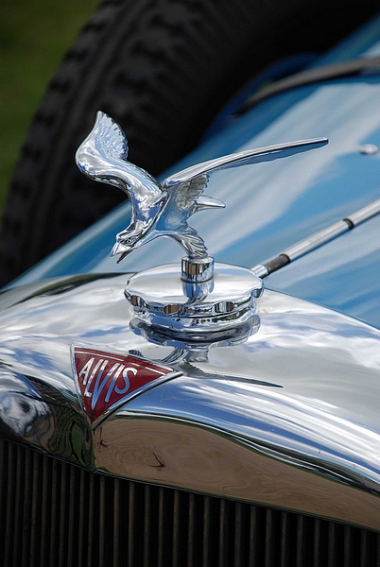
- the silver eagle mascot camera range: 0.791 metres
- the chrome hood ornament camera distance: 0.801 metres
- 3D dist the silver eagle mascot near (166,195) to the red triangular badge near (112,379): 0.117 metres
